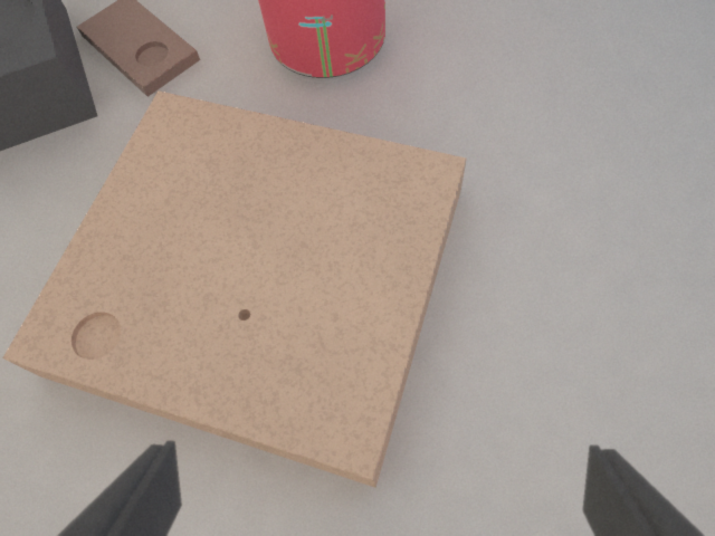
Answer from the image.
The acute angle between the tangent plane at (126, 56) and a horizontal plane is 0°.
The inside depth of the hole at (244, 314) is 0.6 cm.
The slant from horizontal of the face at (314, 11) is 90°.
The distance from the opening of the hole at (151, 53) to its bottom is 0.4 cm.
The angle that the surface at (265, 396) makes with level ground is 0°.
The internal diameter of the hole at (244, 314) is 0.6 cm.
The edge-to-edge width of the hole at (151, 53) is 2.1 cm.
